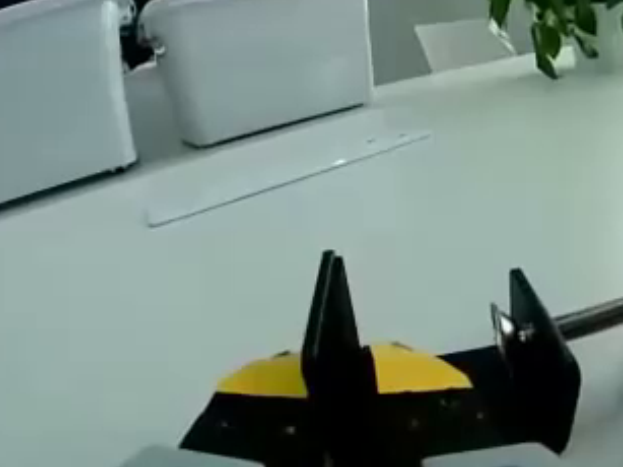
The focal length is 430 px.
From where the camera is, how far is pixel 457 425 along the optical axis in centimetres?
7.2

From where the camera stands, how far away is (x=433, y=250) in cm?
21.7

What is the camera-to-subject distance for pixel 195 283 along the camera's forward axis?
0.239 m

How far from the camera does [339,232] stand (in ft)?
0.869

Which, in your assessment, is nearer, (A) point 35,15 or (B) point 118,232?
(B) point 118,232

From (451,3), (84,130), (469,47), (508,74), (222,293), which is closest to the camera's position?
(222,293)

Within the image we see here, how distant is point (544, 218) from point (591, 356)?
0.115m

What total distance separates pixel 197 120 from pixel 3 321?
18.94 inches

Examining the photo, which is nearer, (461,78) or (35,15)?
(35,15)

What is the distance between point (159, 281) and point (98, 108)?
0.420m

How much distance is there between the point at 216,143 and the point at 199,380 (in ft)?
1.847

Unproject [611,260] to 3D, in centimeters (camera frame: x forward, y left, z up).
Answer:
(15.8, -13.2, -1.9)

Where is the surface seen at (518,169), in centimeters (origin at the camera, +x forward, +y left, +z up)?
(29.1, -15.5, 4.3)

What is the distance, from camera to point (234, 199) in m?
0.375

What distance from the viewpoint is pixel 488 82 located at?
74.6 centimetres

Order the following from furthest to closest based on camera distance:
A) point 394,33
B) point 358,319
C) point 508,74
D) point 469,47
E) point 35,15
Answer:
point 394,33 → point 469,47 → point 508,74 → point 35,15 → point 358,319

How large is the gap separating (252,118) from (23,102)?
1.212 ft

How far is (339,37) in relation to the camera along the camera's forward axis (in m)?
0.671

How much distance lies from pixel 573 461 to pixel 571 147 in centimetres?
29.0

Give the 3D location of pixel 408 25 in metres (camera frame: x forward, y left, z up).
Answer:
(3.166, -0.804, 1.701)

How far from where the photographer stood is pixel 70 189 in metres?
0.593

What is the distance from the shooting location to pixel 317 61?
675 millimetres

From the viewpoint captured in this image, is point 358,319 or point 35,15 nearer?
point 358,319
